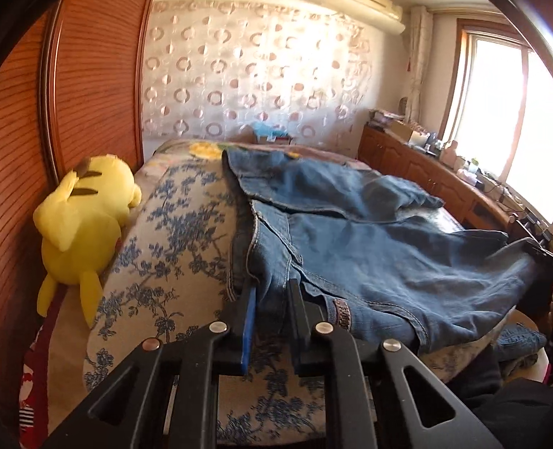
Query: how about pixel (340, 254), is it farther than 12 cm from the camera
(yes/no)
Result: Yes.
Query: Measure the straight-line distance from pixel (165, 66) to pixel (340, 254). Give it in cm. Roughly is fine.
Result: 221 cm.
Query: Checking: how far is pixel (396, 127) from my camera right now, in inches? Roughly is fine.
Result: 70 in.
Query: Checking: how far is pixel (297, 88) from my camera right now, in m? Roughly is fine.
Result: 1.86 m.
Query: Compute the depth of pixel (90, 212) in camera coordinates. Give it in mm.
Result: 386 mm.
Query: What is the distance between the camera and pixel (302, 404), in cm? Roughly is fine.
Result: 12 cm.
